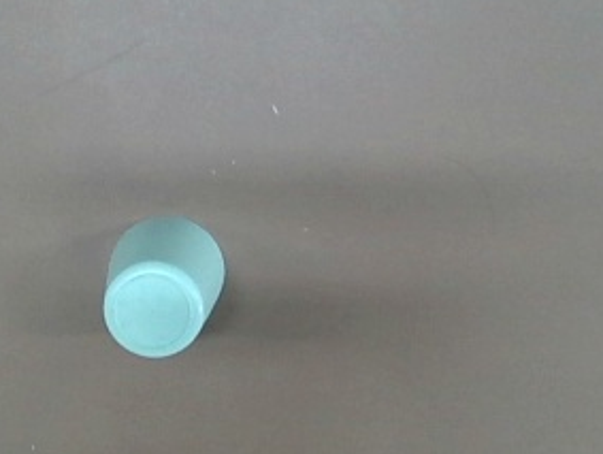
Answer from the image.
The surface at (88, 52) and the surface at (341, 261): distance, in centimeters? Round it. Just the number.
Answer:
21
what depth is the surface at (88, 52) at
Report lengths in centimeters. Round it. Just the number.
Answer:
50
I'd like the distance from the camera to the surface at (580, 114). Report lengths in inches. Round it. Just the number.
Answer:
21
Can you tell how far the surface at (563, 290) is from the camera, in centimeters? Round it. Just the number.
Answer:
56
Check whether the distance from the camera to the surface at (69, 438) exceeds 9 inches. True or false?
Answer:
True
